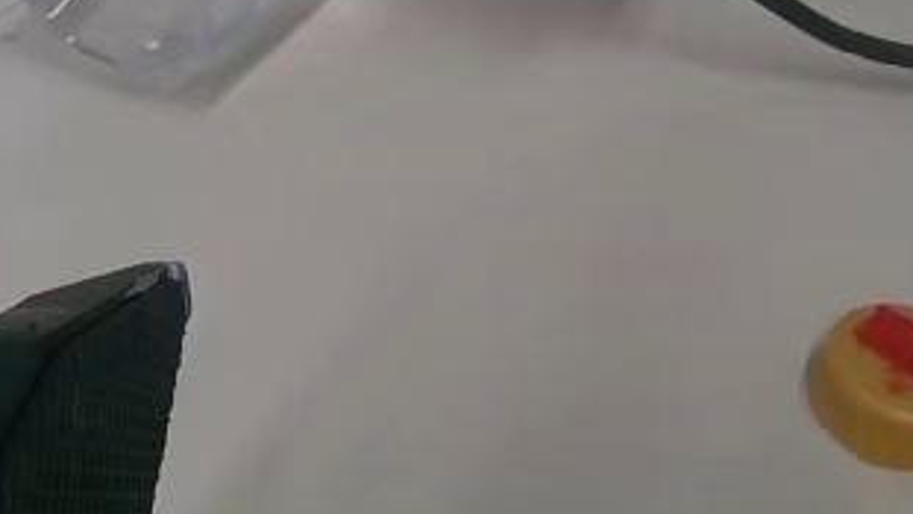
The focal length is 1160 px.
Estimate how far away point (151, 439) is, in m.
0.091
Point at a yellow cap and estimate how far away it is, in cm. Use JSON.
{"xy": [896, 392], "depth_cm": 21.1}
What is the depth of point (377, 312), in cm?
23.8
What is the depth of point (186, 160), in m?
0.274
